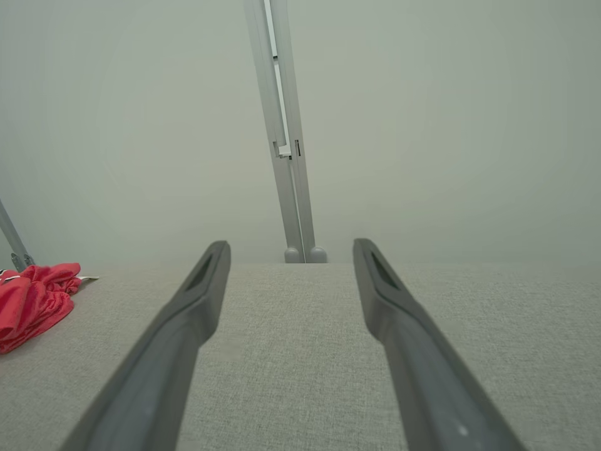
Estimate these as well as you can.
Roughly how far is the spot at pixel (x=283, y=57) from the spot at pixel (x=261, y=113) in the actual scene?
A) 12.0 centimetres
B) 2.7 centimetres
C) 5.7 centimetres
A
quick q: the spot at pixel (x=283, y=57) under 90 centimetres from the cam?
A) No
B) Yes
B
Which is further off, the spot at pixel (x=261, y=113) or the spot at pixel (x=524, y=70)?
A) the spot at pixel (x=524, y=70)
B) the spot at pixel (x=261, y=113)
B
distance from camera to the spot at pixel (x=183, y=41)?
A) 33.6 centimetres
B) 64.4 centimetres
B
